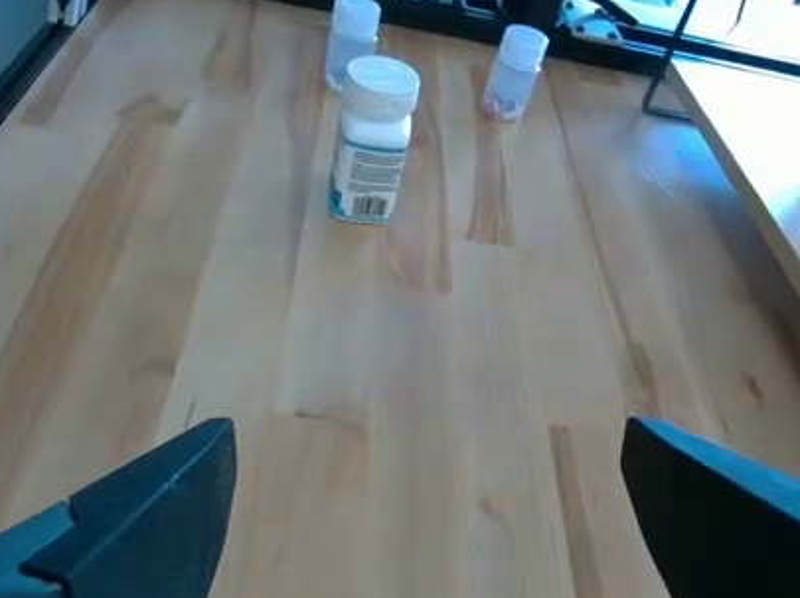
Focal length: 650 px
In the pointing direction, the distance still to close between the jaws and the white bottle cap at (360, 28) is 0.394 meters.
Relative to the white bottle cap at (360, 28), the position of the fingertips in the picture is lower.
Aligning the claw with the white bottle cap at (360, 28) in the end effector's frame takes 0.031 meters left and 0.106 meters up.
